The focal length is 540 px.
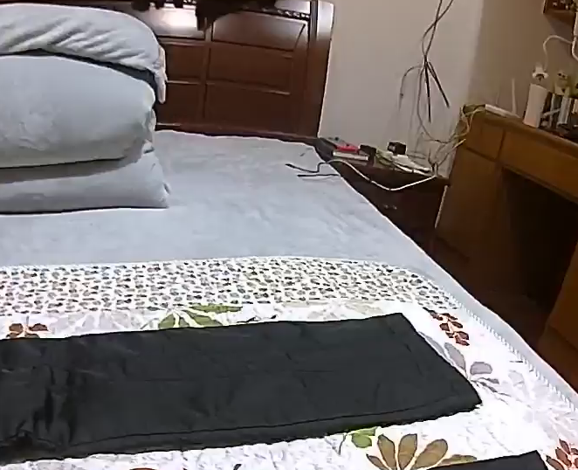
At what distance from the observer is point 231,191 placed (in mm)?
1292

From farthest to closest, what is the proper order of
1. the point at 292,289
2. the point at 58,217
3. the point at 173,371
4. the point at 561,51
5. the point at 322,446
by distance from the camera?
the point at 561,51, the point at 58,217, the point at 292,289, the point at 173,371, the point at 322,446

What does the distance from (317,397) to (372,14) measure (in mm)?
2019

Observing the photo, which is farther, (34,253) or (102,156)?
(102,156)

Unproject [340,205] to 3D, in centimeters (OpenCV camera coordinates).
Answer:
(13.0, -7.5, 134.7)

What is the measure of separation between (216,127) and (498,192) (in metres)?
1.177

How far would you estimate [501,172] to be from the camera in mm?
2157

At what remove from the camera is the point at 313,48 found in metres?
2.071

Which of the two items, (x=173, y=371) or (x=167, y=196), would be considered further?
(x=167, y=196)

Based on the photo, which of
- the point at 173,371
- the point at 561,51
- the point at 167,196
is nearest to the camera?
the point at 173,371

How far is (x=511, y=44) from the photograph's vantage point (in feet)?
7.763

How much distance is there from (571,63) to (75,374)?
8.670ft

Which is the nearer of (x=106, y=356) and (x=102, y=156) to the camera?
(x=106, y=356)

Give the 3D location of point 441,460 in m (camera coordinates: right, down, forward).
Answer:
(0.150, 0.209, 0.465)

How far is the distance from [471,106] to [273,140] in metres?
1.013

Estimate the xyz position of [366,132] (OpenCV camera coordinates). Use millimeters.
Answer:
(337, -460, 2322)

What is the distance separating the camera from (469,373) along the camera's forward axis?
24.84 inches

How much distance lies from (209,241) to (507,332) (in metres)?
0.538

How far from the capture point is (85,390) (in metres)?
0.495

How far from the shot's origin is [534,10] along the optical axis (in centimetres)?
234.7

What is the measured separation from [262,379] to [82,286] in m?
0.353

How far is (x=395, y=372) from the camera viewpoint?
59.1cm

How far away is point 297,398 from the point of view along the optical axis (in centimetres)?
52.9
